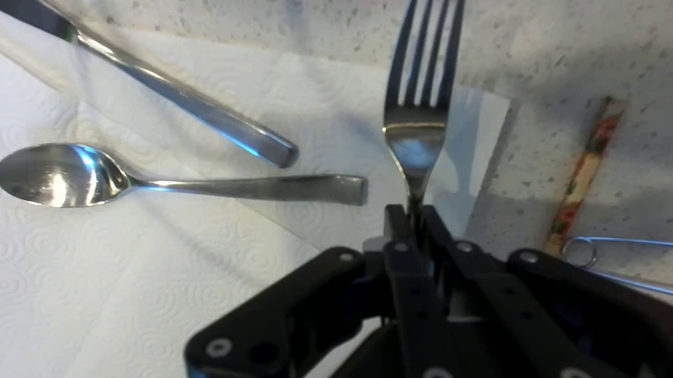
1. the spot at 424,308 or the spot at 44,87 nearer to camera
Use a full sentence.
Of the spot at 424,308 and the spot at 44,87, nearest the camera position is the spot at 424,308.
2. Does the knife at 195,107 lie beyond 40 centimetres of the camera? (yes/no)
No
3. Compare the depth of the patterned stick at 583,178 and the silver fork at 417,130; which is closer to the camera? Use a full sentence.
Of the silver fork at 417,130 and the patterned stick at 583,178, the one nearer the lens is the silver fork.
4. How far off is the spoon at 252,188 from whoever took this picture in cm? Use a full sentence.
Looking through the camera, the spoon at 252,188 is about 21.2 centimetres away.
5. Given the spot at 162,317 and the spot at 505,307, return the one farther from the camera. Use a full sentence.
Of the spot at 162,317 and the spot at 505,307, the one farther from the camera is the spot at 162,317.
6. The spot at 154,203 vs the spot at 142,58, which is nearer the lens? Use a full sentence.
Looking at the spot at 154,203 and the spot at 142,58, what sits nearer the lens is the spot at 142,58.
